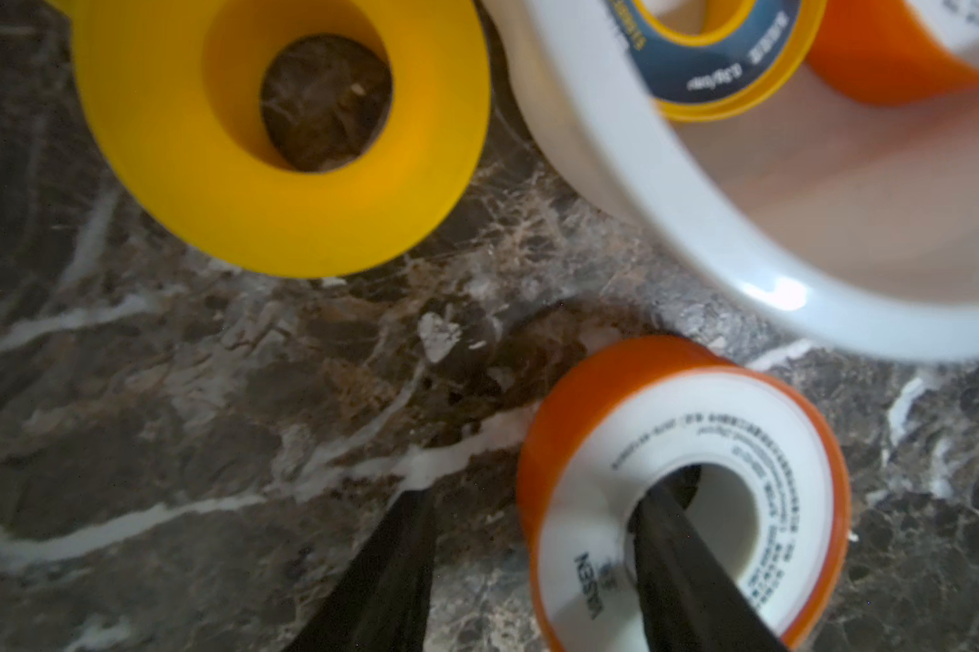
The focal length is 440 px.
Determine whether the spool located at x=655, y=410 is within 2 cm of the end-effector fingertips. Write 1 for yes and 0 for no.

0

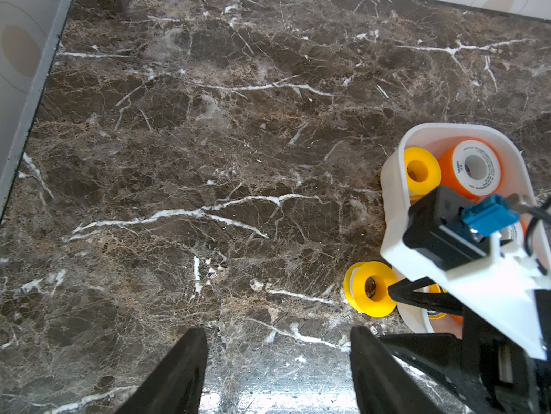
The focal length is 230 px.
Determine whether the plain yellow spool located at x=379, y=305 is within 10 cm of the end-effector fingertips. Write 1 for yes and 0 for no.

0

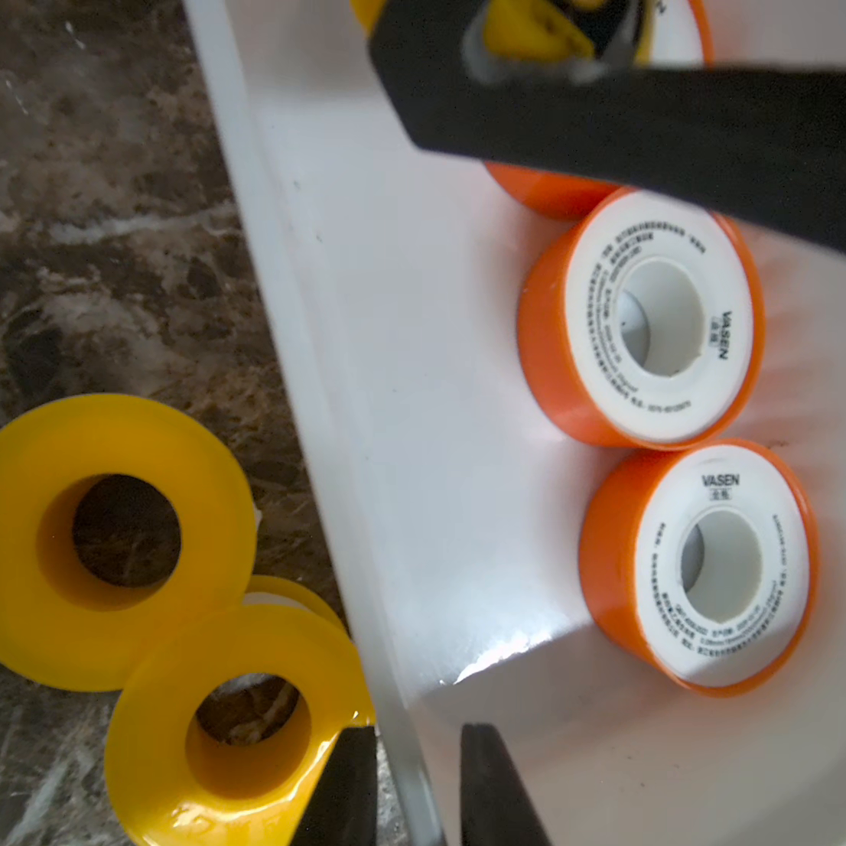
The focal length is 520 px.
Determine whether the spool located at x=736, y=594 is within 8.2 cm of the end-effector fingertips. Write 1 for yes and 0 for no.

0

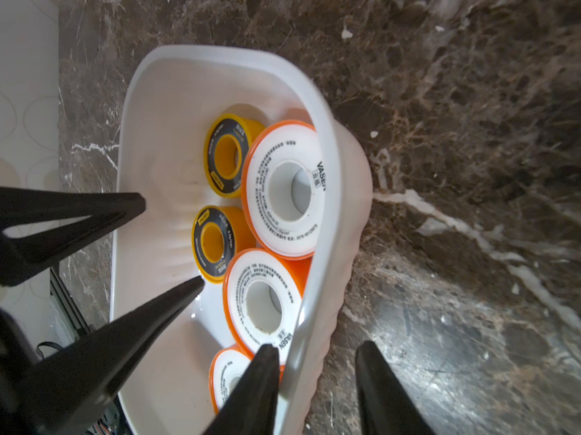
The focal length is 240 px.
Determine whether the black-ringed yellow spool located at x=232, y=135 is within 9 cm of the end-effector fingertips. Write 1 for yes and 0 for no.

0

